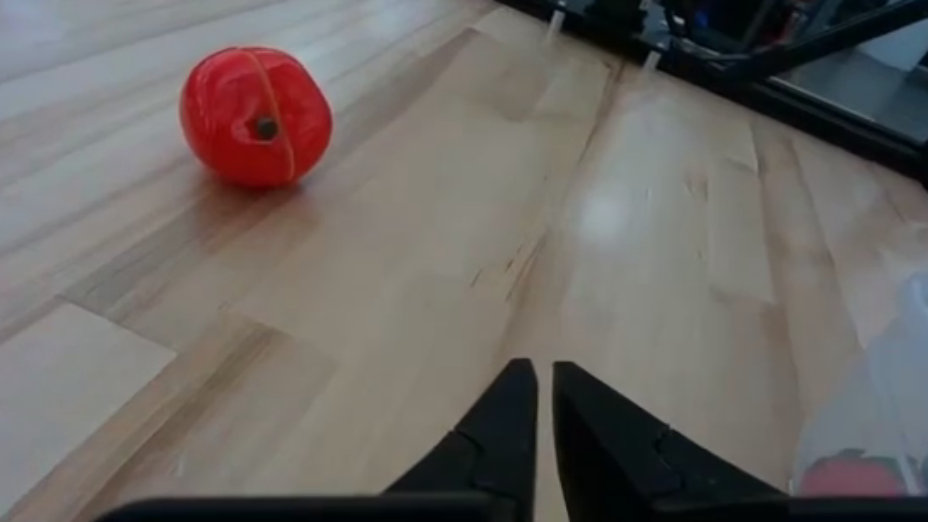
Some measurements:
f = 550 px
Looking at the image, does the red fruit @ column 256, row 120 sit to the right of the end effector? No.
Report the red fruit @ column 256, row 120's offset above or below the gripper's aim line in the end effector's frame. Up 4.7cm.
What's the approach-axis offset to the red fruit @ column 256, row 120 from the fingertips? 13.2cm.
